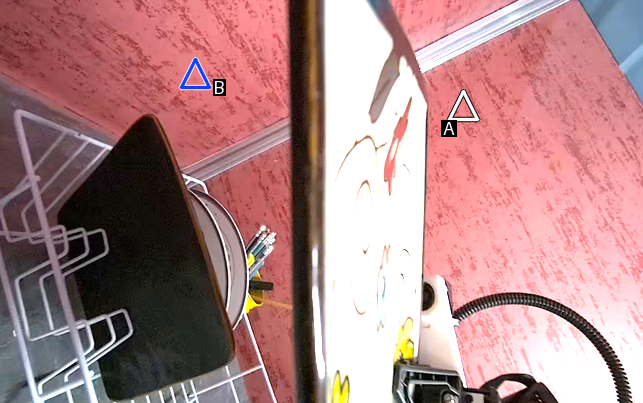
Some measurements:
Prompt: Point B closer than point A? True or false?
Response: True

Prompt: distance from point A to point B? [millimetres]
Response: 560 millimeters

